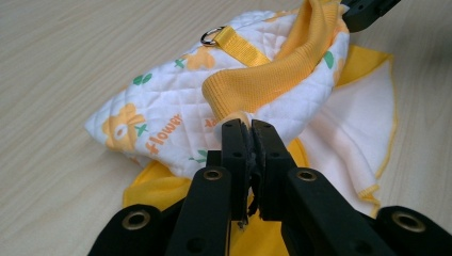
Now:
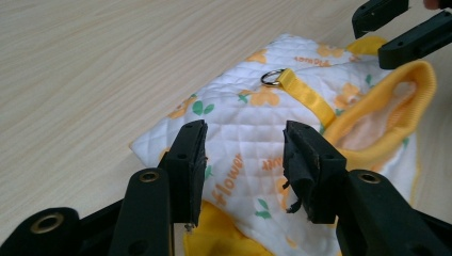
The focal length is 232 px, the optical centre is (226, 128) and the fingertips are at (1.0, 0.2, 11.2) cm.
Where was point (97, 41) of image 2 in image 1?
[62, 43]
